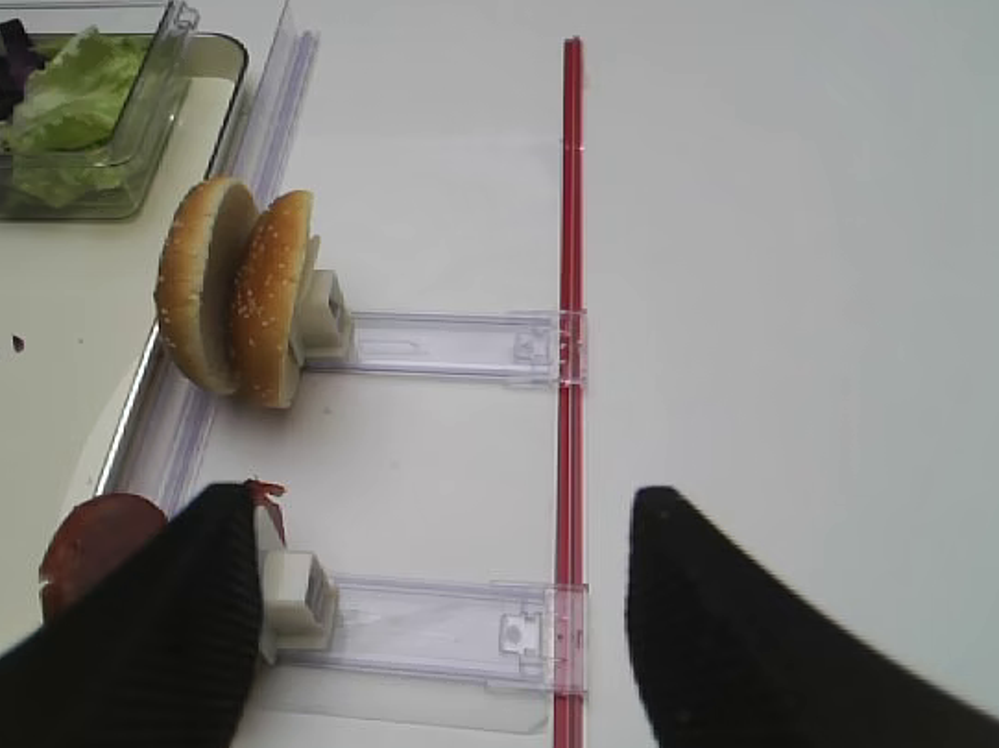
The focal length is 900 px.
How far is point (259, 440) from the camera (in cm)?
39.2
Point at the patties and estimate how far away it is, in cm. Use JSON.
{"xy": [98, 547], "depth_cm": 30.9}
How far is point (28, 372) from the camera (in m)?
0.42
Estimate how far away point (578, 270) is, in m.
0.44
